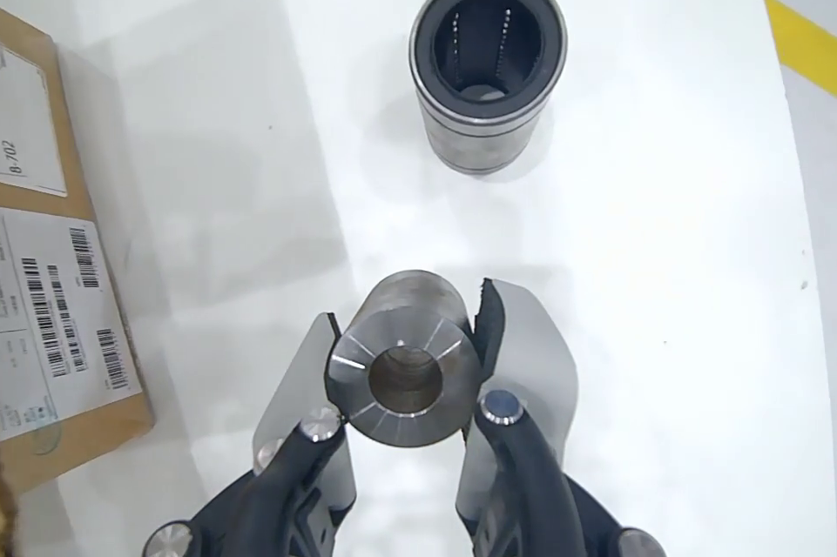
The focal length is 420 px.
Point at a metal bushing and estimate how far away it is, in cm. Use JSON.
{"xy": [487, 48], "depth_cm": 16.2}
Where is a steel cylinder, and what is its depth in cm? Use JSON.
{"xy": [405, 367], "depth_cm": 10.1}
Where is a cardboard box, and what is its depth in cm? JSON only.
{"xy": [6, 371], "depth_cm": 16.5}
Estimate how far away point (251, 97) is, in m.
0.213
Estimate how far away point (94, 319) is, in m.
0.213
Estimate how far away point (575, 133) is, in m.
0.193
